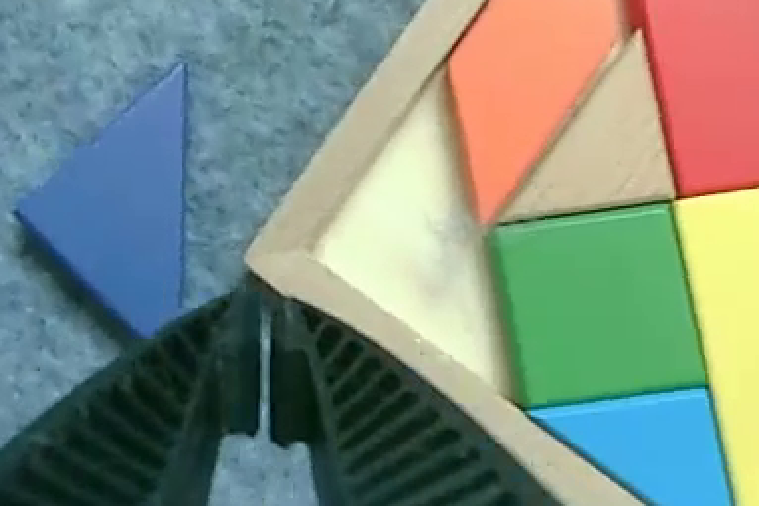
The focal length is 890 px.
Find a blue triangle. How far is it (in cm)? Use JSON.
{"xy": [652, 441], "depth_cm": 16.9}
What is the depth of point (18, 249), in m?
0.196
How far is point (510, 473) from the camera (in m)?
0.092
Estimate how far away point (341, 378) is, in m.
0.109
